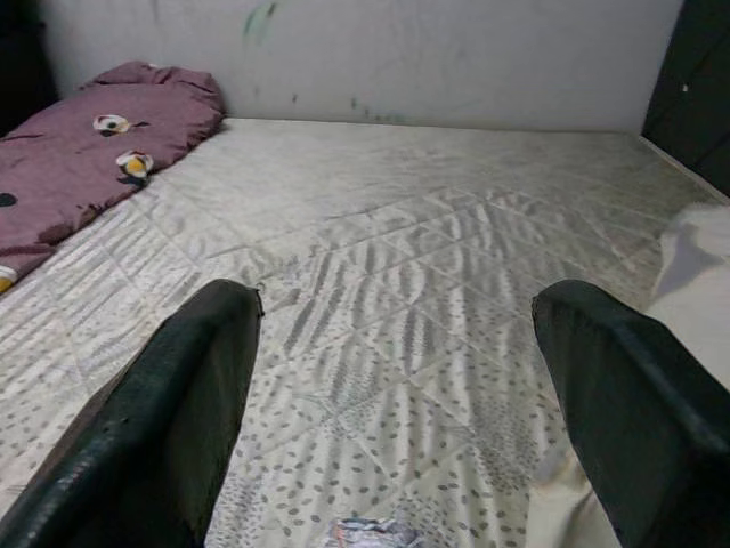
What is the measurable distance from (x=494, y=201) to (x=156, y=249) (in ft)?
2.02

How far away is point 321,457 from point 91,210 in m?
0.68

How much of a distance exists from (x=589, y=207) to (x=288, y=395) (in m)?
0.69

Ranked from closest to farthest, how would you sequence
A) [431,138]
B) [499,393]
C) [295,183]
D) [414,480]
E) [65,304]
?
[414,480] → [499,393] → [65,304] → [295,183] → [431,138]

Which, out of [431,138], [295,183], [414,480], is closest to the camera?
[414,480]

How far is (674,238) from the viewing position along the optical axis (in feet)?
2.03

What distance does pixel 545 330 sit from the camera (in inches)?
3.98

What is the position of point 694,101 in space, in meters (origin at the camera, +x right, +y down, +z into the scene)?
(0.732, -0.379, 1.029)

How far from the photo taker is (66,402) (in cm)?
47.7

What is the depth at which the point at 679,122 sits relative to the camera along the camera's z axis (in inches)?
42.34

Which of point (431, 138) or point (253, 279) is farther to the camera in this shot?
point (431, 138)

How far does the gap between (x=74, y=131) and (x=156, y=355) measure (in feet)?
4.31

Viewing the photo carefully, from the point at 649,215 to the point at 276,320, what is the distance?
0.71m

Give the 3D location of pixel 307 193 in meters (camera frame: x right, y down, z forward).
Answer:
(-0.115, -0.155, 0.928)

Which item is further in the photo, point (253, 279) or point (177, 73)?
point (177, 73)

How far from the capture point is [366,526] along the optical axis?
0.35 meters

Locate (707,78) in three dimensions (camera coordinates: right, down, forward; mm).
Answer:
(732, -413, 989)

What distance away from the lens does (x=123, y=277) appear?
2.206 feet

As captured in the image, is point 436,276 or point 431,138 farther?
point 431,138

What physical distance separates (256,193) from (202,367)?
2.941 ft

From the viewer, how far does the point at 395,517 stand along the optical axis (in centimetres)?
37.5

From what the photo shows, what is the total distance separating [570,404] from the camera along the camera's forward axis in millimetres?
90

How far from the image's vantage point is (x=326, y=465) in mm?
415
